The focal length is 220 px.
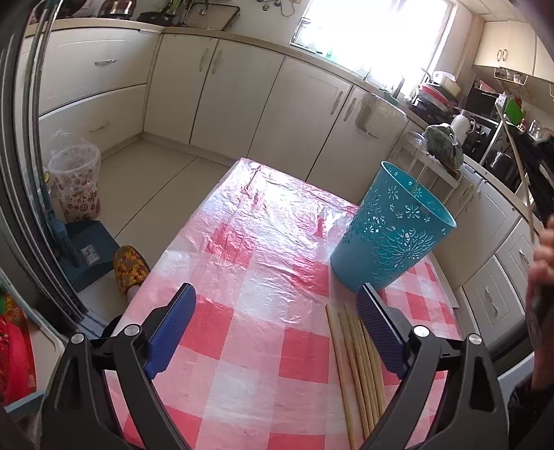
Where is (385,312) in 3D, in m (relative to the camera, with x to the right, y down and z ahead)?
(0.049, 0.039, 0.083)

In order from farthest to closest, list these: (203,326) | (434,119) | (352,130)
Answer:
1. (434,119)
2. (352,130)
3. (203,326)

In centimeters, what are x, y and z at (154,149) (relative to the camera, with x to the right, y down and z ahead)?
(-76.8, -47.6, 115.4)

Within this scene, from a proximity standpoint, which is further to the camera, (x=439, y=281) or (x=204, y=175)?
(x=204, y=175)

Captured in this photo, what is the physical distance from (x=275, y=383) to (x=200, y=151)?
1295 mm

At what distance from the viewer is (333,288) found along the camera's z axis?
0.276 m

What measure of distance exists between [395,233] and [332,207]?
9.10 inches

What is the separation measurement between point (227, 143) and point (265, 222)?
1003mm

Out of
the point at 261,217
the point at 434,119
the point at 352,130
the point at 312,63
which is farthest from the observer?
the point at 434,119

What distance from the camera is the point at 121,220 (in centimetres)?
71.7

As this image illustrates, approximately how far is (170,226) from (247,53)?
3.024ft

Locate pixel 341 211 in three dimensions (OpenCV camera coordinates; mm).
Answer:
(135, -28, 442)

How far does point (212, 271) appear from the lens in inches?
8.84

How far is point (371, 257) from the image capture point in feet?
0.805

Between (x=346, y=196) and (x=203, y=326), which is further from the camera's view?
(x=346, y=196)

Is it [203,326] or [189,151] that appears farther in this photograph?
[189,151]

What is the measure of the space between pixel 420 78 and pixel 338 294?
191.7 cm

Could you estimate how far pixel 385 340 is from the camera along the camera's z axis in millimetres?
76

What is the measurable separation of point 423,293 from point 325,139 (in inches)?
37.78

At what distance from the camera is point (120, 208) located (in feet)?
2.468

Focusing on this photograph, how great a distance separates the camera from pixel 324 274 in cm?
28.9

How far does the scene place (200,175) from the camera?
3.691 ft

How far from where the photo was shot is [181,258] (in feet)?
0.713
